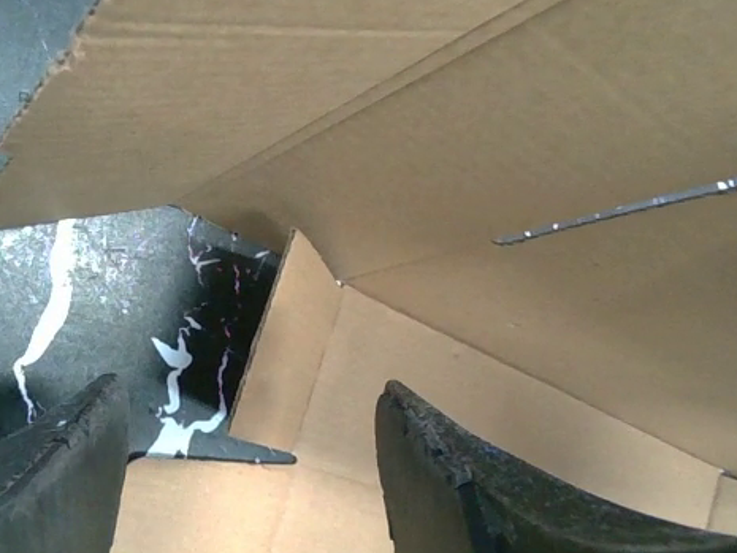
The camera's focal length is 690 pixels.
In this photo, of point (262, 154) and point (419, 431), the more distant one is point (262, 154).
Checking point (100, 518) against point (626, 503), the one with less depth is point (100, 518).
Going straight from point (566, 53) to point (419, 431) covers 0.064 meters.
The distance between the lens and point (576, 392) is 0.293 meters.
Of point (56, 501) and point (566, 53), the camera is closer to point (56, 501).
